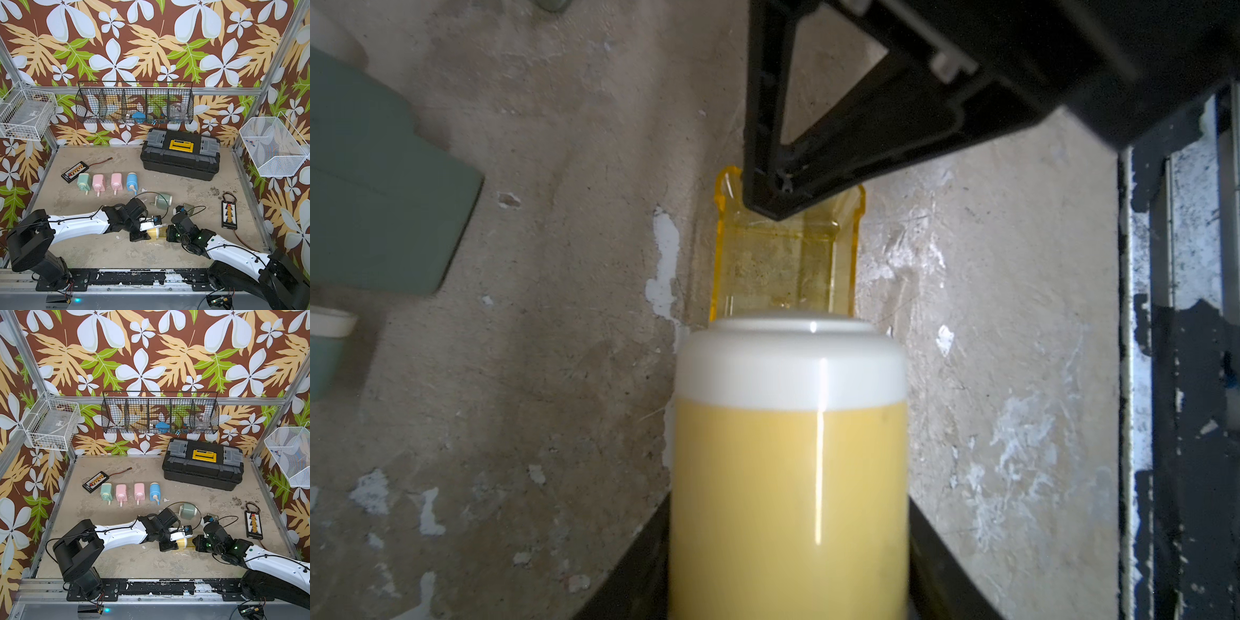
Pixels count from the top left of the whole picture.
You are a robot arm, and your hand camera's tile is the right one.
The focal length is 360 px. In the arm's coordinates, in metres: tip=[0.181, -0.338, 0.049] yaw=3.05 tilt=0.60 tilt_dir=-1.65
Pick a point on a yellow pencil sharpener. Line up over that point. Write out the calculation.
Yellow pencil sharpener: pixel (788, 451)
Spot straight below the gripper: (792, 451)
Error right in the image ≈ 0.000 m
Error up in the image ≈ 0.020 m
Image right, in the arm's axes = (cos(yaw), sin(yaw)) = (cos(3.05), sin(3.05)) = (-0.996, 0.091)
Image up, in the arm's axes = (-sin(yaw), cos(yaw)) = (-0.091, -0.996)
Move = error right × image right + error up × image up = 0.000 × (-0.996, 0.091) + 0.020 × (-0.091, -0.996) = (-0.002, -0.020) m
New position = tip + move = (0.181, -0.338) + (-0.002, -0.020) = (0.179, -0.358) m
Length of the move = √((-0.002)² + (-0.020)²) = 0.02010 m
Lined up before moving (within 0.02 m)? 0.02010 ≥ 0.02, so no
